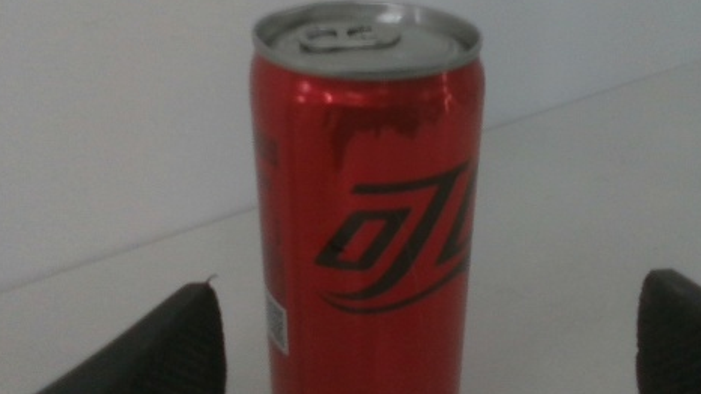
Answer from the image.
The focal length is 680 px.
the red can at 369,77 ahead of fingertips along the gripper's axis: 3.1 cm
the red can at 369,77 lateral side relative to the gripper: left
